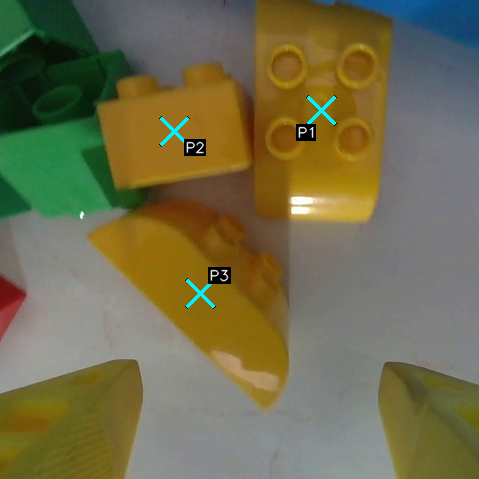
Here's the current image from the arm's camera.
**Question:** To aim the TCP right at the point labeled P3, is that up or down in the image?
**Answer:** Up

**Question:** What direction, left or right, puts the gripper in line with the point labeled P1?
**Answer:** Right

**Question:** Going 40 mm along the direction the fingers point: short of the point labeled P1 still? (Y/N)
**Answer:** N

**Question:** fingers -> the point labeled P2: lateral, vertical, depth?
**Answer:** 20 mm left, then 55 mm up, then 18 mm forward

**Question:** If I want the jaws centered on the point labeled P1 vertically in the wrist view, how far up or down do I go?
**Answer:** 58 mm up

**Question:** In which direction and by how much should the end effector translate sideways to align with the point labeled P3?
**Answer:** 15 mm left

